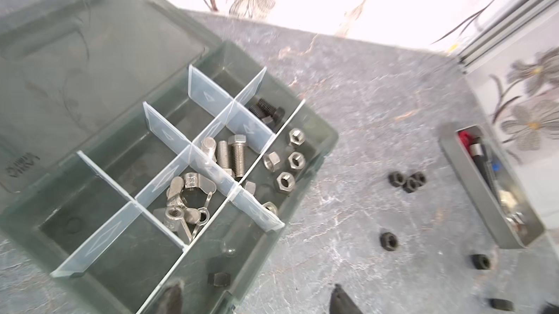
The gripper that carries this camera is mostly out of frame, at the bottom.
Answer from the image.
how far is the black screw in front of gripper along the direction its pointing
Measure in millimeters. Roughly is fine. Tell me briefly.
266 mm forward.
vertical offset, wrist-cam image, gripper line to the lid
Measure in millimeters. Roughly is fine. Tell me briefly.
Move 60 mm up.
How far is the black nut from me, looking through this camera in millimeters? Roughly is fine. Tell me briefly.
That's 255 mm.
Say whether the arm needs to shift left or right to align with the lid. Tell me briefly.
Left, judging by the image.
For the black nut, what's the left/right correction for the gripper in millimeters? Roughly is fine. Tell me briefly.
Should be 37 mm left.
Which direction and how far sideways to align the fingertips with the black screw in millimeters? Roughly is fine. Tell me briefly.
Close to 22 mm right.
